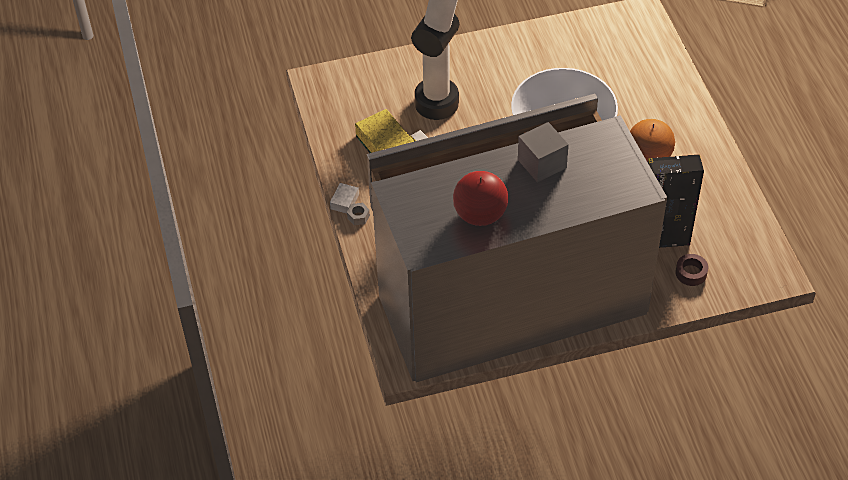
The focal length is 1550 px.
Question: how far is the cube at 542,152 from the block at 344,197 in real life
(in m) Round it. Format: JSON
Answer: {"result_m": 0.5}

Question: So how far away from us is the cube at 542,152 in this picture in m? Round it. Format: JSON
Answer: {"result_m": 2.2}

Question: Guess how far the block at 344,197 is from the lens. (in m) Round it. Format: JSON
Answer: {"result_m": 2.6}

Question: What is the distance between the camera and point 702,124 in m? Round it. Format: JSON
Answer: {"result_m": 2.7}

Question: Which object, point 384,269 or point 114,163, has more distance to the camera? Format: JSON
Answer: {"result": "point 114,163"}

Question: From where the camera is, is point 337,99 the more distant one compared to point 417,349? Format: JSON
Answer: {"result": true}

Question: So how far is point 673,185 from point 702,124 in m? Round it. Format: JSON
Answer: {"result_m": 0.3}

